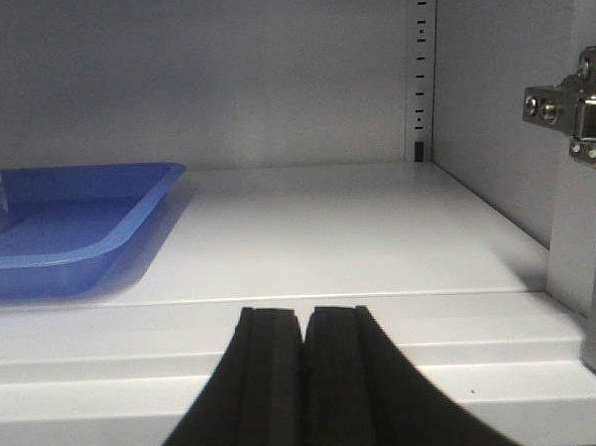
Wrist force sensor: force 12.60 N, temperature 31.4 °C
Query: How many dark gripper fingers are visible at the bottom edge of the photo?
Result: There are two dark gripper fingers visible.
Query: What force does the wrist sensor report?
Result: 12.60 N
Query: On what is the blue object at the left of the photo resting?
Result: The blue object is resting on a white shelf.
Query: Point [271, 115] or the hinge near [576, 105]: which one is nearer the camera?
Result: The hinge near [576, 105]
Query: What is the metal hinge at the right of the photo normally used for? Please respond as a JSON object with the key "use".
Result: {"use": "attaching a door so that it can swing open and closed"}
